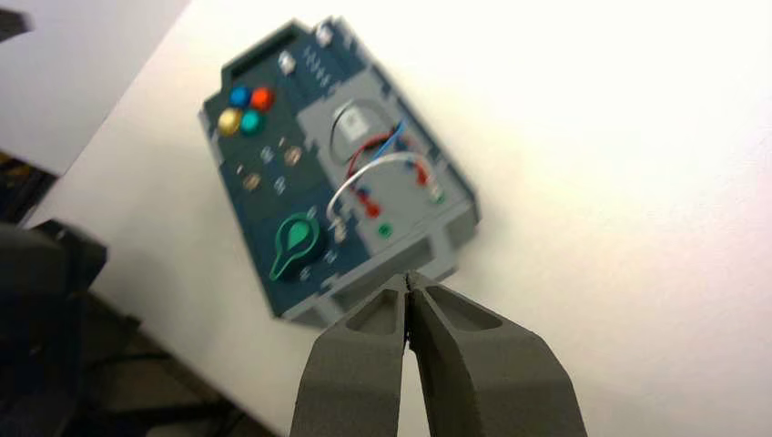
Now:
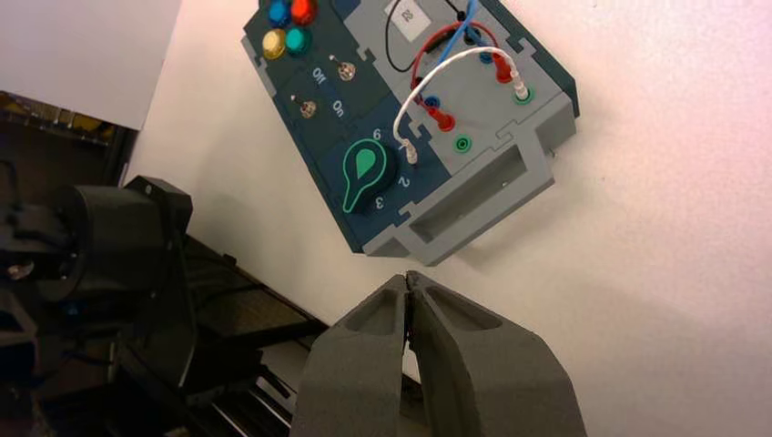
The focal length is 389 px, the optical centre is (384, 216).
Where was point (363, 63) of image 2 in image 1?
[308, 151]
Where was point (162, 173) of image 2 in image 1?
[80, 221]
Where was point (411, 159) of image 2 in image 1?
[339, 237]
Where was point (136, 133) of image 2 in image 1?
[54, 179]
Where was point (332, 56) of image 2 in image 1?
[282, 140]
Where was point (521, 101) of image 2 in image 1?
[434, 201]
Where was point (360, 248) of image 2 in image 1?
[281, 315]
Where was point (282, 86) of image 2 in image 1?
[230, 157]
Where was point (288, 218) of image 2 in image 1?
[208, 282]
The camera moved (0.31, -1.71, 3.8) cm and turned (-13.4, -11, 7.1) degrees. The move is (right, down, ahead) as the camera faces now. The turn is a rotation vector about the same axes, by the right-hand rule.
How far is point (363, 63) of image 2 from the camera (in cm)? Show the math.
In image 1: (308, 151)
Lens distortion: small
Corrected for the turn = (308, 151) rotated by (13.4, 11, -7.1) degrees = (368, 60)
Disparity in x = 368 − 363 = 5 px, too small to triangulate
Depth by eye ≈ 36.1 cm
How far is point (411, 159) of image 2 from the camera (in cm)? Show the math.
In image 1: (339, 237)
Lens distortion: small
Corrected for the turn = (339, 237) rotated by (13.4, 11, -7.1) degrees = (411, 146)
Disparity in y = 146 − 159 = -13 px
Pixels from centre = 146 − 216 = -70 px
Depth = (focal length × move down − pixels from centre × move ahead) ÷ disparity = (389 × (-1.71) − (-70) × 3.8) ÷ (-13) = (-665.19 − (-266)) ÷ (-13) = -399.19 ÷ (-13) = 30.7 cm
